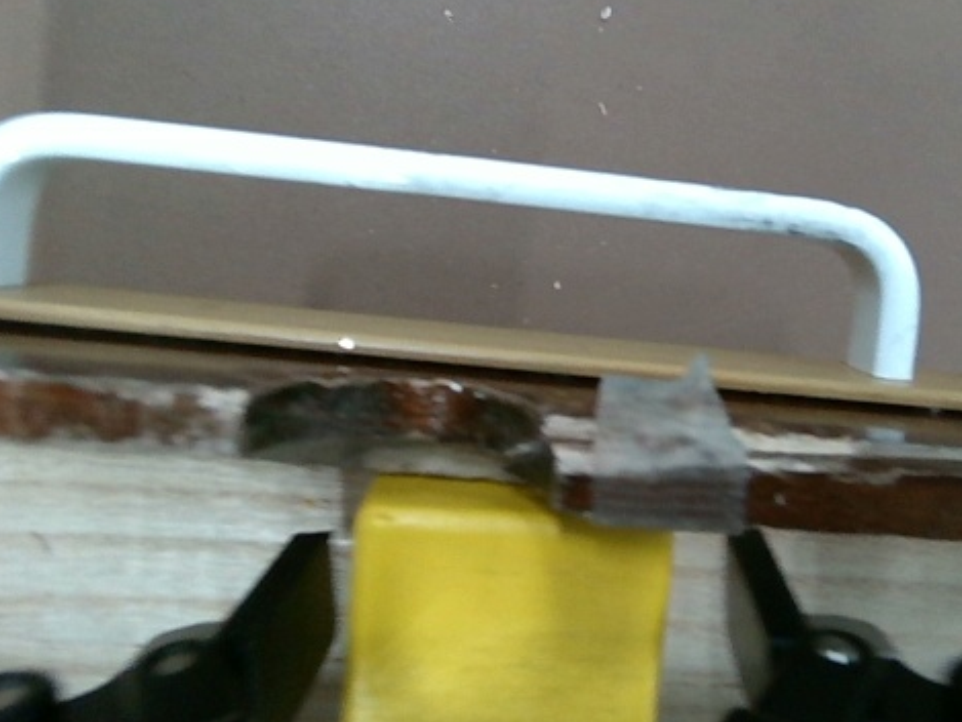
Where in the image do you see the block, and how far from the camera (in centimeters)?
<505, 612>, 12.1 cm
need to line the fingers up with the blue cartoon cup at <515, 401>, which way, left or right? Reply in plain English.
The camera can't see the blue cartoon cup from here.
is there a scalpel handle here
Nope.
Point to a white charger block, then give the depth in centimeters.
I don't see any white charger block in this image.
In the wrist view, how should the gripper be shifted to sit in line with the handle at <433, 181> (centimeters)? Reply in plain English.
Needs 1.4 cm to the left and 7.7 cm up to point at the handle at <433, 181>.
